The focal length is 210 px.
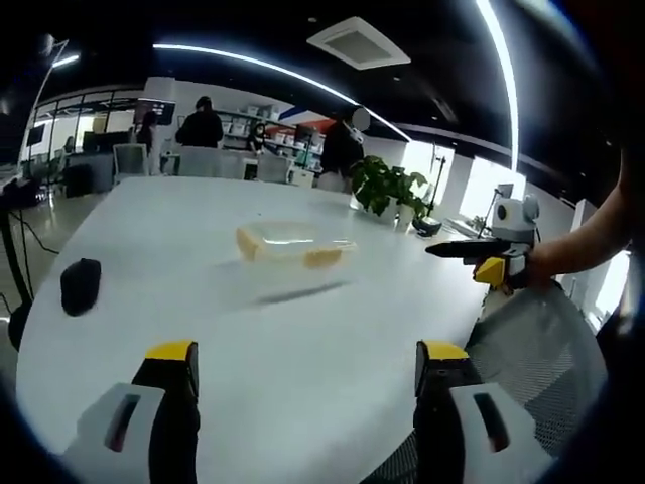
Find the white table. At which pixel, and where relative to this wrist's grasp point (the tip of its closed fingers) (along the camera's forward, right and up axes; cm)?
[253,333], offset (9.0, -6.7, -4.8)

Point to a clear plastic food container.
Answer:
(292,244)

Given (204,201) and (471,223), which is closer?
(204,201)

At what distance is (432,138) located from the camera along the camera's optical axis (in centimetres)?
505.1

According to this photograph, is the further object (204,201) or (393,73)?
(393,73)

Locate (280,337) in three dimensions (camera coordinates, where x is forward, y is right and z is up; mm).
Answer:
(220, -40, -103)

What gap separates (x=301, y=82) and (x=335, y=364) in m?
5.857

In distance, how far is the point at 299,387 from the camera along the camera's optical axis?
0.165 metres

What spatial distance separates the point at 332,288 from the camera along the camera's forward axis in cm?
34.2

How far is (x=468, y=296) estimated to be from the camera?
1.410 ft

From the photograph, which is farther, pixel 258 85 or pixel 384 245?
pixel 258 85

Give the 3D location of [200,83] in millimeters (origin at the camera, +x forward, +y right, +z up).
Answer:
(3772, -3054, 4241)

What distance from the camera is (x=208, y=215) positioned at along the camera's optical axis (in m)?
0.507

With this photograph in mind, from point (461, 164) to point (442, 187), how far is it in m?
0.890

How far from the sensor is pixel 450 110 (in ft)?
11.293

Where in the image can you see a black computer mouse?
(80, 285)

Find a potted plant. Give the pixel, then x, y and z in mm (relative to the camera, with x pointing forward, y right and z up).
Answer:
(383, 184), at (835, 281, 252)

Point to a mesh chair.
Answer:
(534, 354)

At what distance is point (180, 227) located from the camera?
399 mm

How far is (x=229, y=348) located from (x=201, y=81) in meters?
6.400

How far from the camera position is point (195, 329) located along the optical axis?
0.191 metres

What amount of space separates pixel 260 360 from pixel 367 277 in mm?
278
